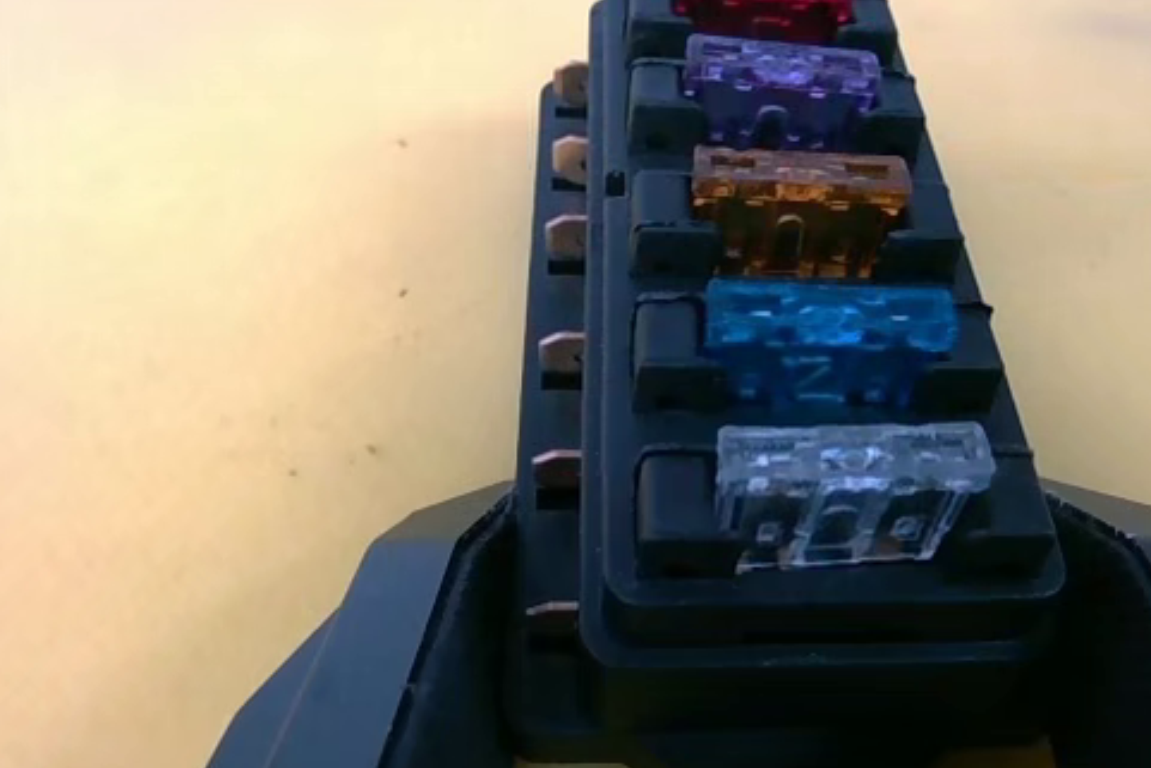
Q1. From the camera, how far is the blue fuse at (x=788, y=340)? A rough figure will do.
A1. The blue fuse at (x=788, y=340) sits about 8 centimeters away.

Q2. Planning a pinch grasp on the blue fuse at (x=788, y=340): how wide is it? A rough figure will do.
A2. 1 centimeter, roughly.

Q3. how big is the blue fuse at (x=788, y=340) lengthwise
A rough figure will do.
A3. Looks like 2 centimeters.

